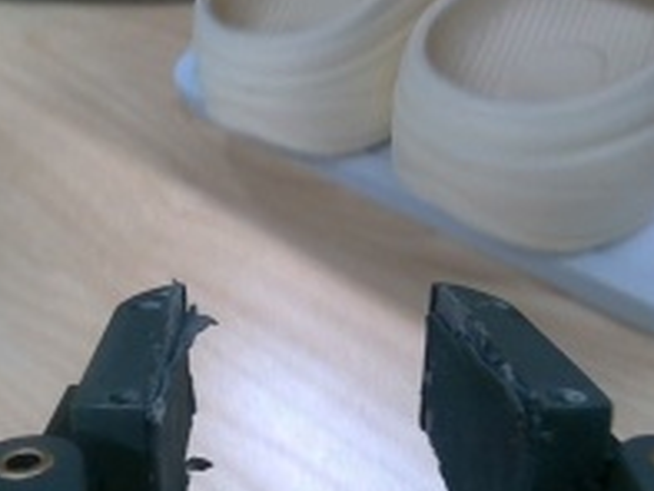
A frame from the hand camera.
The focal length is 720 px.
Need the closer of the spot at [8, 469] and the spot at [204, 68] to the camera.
The spot at [8, 469] is nearer the lens.
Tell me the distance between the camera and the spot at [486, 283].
Maybe 0.240 m.
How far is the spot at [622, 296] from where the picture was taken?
Somewhere near 0.220 m.
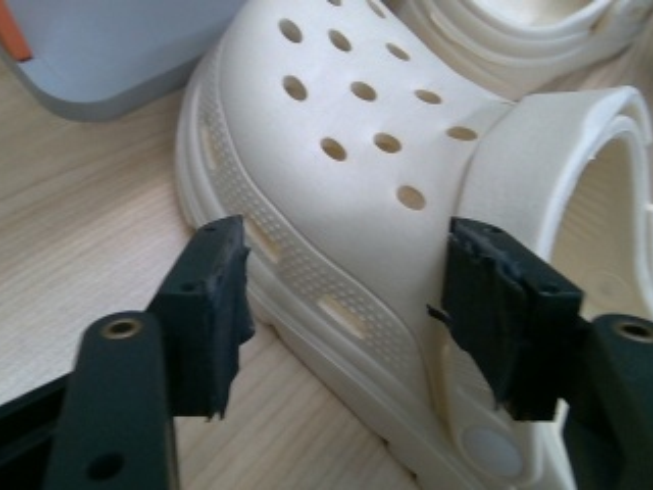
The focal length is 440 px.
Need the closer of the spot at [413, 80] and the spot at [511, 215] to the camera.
The spot at [511, 215] is nearer the lens.
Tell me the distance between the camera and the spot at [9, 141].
Maybe 0.164 m.
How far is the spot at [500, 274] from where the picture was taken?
Somewhere near 0.077 m.
